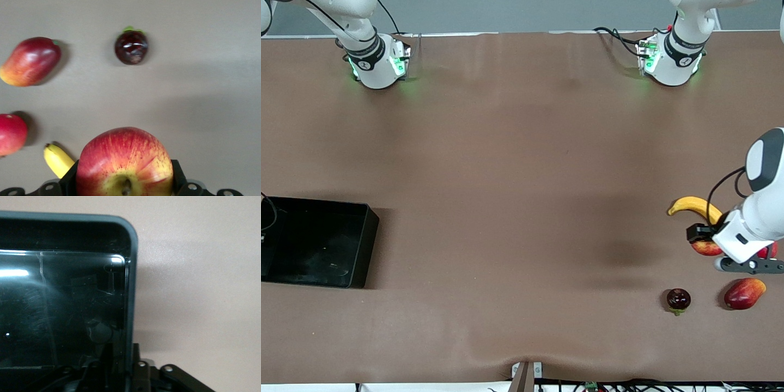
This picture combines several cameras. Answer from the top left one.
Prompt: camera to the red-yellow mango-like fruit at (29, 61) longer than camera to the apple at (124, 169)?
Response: Yep

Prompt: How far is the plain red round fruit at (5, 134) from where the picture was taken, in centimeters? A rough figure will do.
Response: 32

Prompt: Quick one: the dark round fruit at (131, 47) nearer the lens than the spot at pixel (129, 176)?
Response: Nope

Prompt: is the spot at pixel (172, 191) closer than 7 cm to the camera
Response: Nope

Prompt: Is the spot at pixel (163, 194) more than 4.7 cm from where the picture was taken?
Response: Yep

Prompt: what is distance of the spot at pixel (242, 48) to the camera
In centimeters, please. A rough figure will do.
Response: 34

